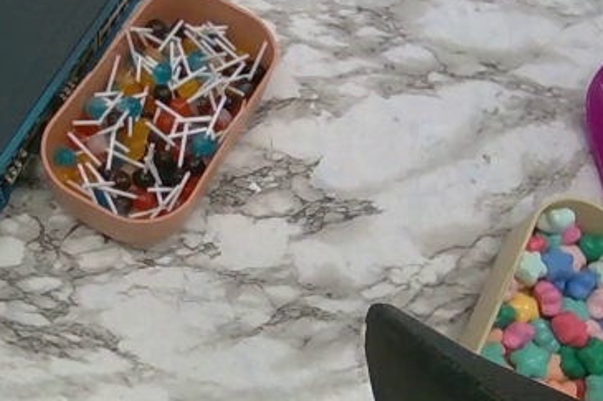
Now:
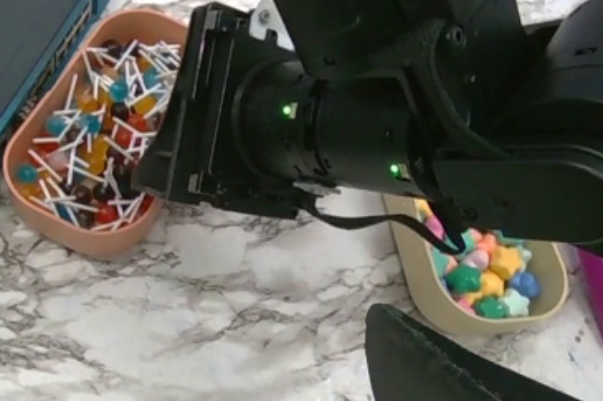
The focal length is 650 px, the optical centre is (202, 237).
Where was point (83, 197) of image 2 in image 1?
[122, 182]
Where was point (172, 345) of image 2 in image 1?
[208, 339]
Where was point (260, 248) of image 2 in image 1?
[303, 241]
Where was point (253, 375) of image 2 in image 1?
[291, 374]
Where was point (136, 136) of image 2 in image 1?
[178, 121]
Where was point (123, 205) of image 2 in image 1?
[162, 192]
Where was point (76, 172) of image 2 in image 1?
[116, 157]
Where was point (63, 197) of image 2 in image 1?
[102, 182]
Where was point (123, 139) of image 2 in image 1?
[165, 124]
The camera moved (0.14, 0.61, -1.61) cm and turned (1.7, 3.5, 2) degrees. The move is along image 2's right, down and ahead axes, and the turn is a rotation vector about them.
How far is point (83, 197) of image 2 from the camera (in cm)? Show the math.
Match in image 1: (122, 182)
Lens distortion: small
Corrected for the turn = (122, 182) rotated by (-1.7, -3.5, -2) degrees = (80, 204)
Shift in y = 204 - 197 = 7 px, too small to triangulate
Estimated depth ~ 43.0 cm
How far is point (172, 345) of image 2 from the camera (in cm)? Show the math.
Match in image 1: (208, 339)
Lens distortion: small
Corrected for the turn = (208, 339) rotated by (-1.7, -3.5, -2) degrees = (172, 359)
Shift in y = 359 - 345 = 14 px
Pixels from centre = 359 - 237 = 122 px
Depth = (focal length * move down - pixels from centre * move ahead) / shift = (650 * 0.61 - 122 * (-1.61)) / 14 = (396.5 - (-196.42)) / 14 = 592.92 / 14 = 42.4 cm
